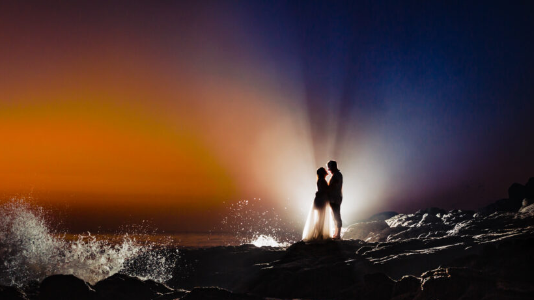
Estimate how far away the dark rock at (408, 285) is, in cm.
634.4
